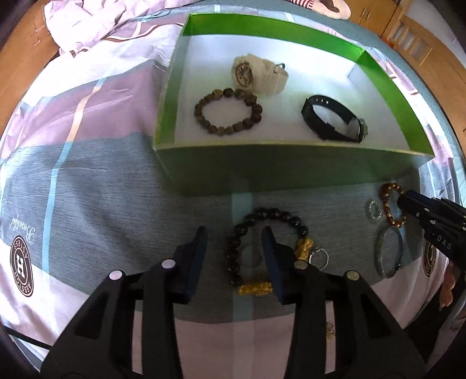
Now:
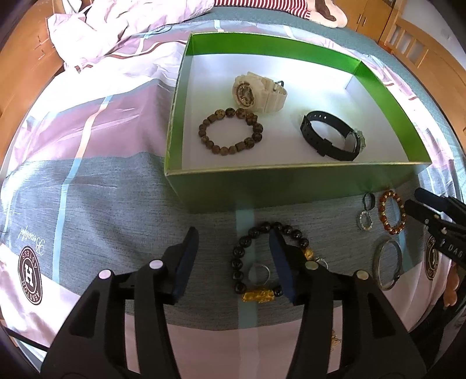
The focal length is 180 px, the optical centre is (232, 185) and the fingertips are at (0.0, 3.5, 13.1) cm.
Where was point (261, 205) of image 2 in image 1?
[259, 189]
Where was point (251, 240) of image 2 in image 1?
[247, 228]
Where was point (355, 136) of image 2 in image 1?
[358, 122]
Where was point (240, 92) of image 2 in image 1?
[239, 72]
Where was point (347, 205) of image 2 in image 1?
[348, 193]
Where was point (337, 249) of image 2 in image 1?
[338, 239]
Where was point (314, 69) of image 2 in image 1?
[317, 54]
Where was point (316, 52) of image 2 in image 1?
[319, 38]
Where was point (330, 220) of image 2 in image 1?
[331, 208]
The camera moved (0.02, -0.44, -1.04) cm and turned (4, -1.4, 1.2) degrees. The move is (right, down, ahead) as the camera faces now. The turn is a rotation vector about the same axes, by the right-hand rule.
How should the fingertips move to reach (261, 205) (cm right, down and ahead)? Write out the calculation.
In image 1: (259, 189)
Lens distortion: small
Corrected for the turn = (259, 189) rotated by (-4, 1.4, -1.2) degrees = (264, 201)
Shift in y = 201 − 205 = -4 px, too small to triangulate
Depth by eye ≈ 14.5 cm
Right of the camera = (x − centre x) × depth ÷ focal length = (261 − 232) × 14.5 ÷ 180 = 2.3 cm
Down from the camera = (y − centre y) × depth ÷ focal length = (205 − 185) × 14.5 ÷ 180 = 1.6 cm
From the fingertips = (right, down, depth) − fingertips = (2.3, 1.6, 14.5) − (0.0, 3.5, 13.1) = (2.3, -1.9, 1.4) cm
Between the fingers? no
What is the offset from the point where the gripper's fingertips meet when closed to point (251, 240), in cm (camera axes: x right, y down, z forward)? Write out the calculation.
In image 1: (247, 228)
Lens distortion: small
Corrected for the turn = (247, 228) rotated by (-4, 1.4, -1.2) degrees = (253, 241)
Shift in x = 253 − 251 = 2 px, too small to triangulate
Depth by eye ≈ 14.0 cm
Right of the camera = (x − centre x) × depth ÷ focal length = (251 − 232) × 14.0 ÷ 180 = 1.5 cm
Down from the camera = (y − centre y) × depth ÷ focal length = (240 − 185) × 14.0 ÷ 180 = 4.3 cm
From the fingertips = (right, down, depth) − fingertips = (1.5, 4.3, 14.0) − (0.0, 3.5, 13.1) = (1.5, 0.8, 0.9) cm
Between the fingers? maybe
